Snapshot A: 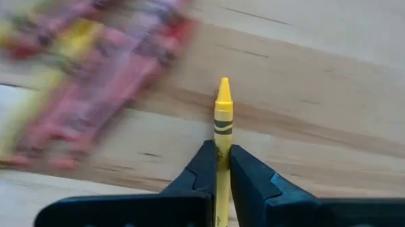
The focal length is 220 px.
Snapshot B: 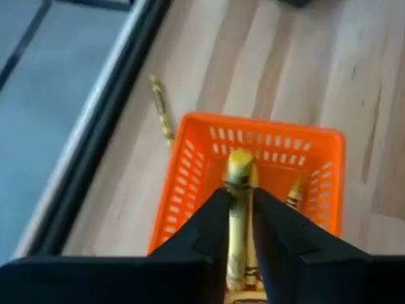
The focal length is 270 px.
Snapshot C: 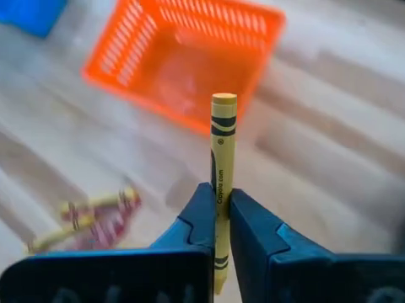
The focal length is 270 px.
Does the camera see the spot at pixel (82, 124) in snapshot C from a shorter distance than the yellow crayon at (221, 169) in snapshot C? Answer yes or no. no
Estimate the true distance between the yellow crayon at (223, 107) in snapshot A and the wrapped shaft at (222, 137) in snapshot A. 1.4 cm
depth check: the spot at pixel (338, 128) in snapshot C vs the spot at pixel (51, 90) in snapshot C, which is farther the spot at pixel (51, 90) in snapshot C
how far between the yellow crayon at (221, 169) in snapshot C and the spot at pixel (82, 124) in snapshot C 25.8 cm
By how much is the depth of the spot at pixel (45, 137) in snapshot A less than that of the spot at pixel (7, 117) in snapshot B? 133.3 cm
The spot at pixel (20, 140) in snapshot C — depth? 32.6 cm
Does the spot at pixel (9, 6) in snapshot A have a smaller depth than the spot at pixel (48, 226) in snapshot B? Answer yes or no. yes
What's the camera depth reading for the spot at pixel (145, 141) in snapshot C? 28.6 cm
